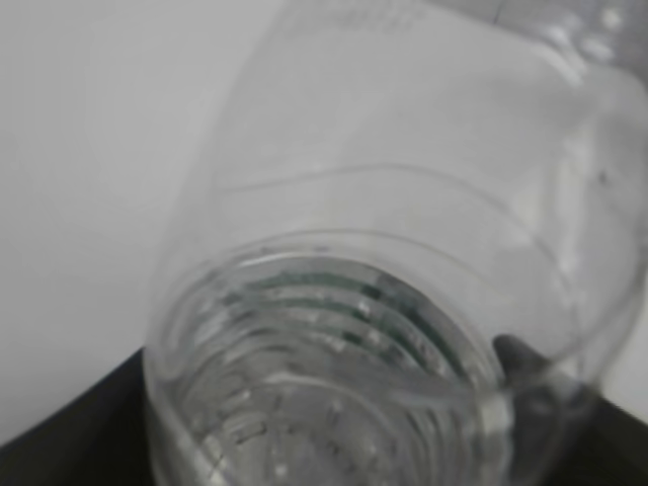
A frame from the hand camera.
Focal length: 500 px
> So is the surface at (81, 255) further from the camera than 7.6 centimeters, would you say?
Yes
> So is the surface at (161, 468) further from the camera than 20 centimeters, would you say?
No
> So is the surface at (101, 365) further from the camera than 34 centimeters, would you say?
No
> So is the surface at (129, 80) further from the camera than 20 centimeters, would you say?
Yes
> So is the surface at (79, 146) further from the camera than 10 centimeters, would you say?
Yes
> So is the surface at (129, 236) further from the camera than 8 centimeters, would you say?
Yes
